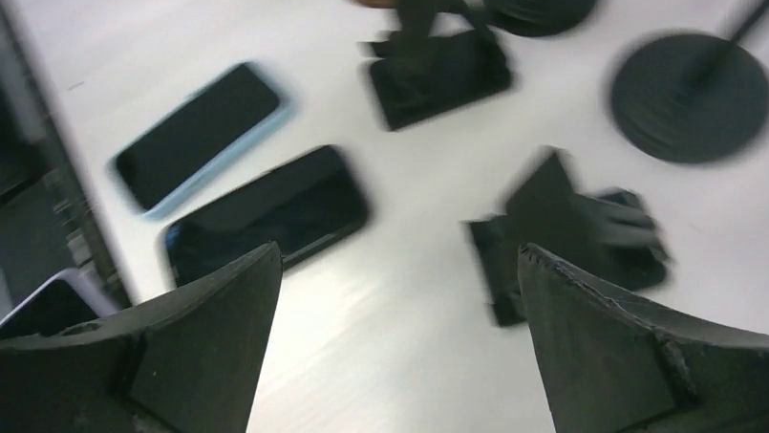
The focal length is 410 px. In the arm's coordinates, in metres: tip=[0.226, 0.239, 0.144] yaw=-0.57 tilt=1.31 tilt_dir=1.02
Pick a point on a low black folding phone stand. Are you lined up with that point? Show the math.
Low black folding phone stand: at (420, 57)
Spot straight below the gripper: (418, 313)
Offset right in the picture ≈ 0.007 m
Offset up in the picture ≈ 0.155 m
Picture right, in the arm's axes = (cos(yaw), sin(yaw)) = (cos(-0.57), sin(-0.57)) = (0.842, -0.540)
Picture up, in the arm's axes = (-sin(yaw), cos(yaw)) = (0.540, 0.842)
Move = offset right × picture right + offset up × picture up = 0.007 × (0.842, -0.540) + 0.155 × (0.540, 0.842) = (0.090, 0.127) m
Target = tip + move = (0.226, 0.239) + (0.090, 0.127) = (0.316, 0.366) m
Distance to move = √(0.090² + 0.127²) = 0.156 m
Lined up (within 0.02 m)? 0.156 ≥ 0.02, so no
